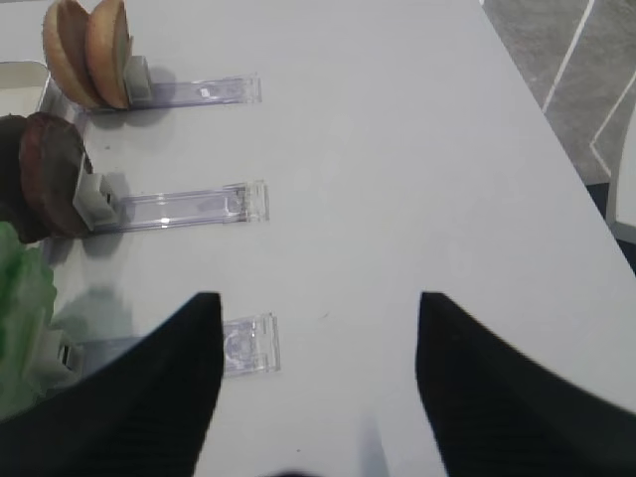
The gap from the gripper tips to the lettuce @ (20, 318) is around 183 mm.
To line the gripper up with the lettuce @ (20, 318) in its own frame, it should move 143 mm left and 60 mm down.
